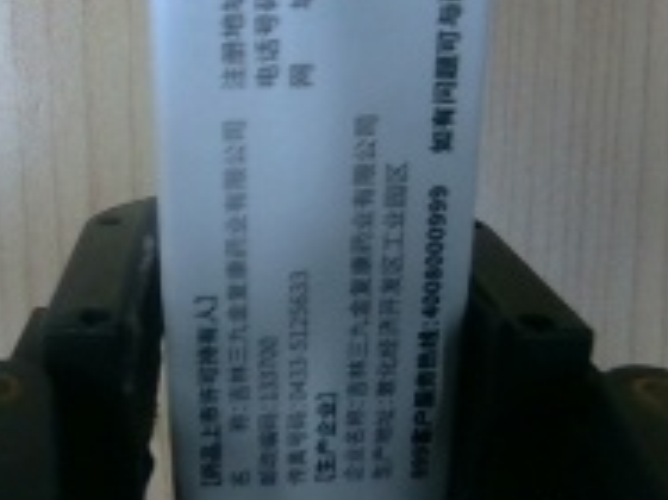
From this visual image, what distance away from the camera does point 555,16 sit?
165 millimetres

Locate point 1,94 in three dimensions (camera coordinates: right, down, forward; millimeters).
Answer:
(-66, -31, 146)

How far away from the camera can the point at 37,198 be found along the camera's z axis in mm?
154

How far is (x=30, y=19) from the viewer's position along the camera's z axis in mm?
142

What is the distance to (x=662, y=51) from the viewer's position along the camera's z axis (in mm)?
173

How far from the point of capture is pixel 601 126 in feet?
0.577

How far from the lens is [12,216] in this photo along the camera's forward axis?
0.507ft

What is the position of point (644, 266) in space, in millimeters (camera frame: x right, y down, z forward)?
(69, 3, 190)

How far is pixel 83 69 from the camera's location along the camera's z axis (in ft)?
0.485

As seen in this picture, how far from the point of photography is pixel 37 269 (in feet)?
0.524

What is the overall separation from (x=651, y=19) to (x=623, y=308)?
6.5 cm

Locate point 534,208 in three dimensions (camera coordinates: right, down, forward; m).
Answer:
(0.042, -0.009, 0.179)

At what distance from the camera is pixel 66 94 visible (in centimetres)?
14.9
